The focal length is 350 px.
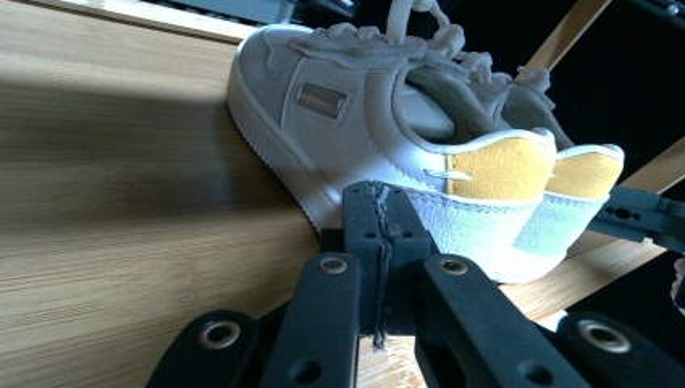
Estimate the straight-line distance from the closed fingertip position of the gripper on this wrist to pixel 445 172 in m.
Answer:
0.029

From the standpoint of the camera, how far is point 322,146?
0.125 metres

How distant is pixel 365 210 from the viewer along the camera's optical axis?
3.61 inches

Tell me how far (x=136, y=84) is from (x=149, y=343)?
4.51 inches

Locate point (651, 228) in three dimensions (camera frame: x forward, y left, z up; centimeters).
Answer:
(15.4, -13.7, -1.5)

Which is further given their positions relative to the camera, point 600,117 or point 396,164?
point 600,117

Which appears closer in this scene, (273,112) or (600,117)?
(273,112)

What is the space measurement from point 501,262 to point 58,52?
206 mm

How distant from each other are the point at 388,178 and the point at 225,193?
6.2 centimetres

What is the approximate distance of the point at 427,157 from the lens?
0.116 metres

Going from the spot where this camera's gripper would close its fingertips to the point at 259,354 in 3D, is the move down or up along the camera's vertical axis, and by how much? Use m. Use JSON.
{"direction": "down", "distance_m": 0.018}

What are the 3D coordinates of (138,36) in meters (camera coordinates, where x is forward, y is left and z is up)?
(0.177, 0.104, 0.080)

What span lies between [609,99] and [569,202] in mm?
1030

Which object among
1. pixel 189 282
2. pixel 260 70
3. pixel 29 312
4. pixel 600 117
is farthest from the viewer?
pixel 600 117

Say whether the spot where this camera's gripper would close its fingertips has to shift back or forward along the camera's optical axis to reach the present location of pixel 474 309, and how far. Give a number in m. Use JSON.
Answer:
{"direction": "back", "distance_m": 0.054}

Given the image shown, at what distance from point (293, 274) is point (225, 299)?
25 millimetres

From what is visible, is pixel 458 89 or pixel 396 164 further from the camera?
pixel 458 89

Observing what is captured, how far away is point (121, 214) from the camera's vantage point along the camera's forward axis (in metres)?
0.109

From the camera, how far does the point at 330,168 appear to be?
12.3 cm

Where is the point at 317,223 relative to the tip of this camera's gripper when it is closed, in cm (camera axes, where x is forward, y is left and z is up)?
(1.5, 1.9, -0.3)

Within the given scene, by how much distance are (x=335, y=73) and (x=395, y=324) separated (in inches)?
3.51

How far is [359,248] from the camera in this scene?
0.078m

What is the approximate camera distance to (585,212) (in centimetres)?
14.7

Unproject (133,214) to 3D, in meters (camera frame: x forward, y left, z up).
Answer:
(0.111, 0.067, -0.006)

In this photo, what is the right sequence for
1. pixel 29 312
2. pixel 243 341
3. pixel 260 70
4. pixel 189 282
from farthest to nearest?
pixel 260 70, pixel 189 282, pixel 29 312, pixel 243 341

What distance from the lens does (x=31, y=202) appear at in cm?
10.0

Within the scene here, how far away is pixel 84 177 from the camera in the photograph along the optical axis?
0.113 meters
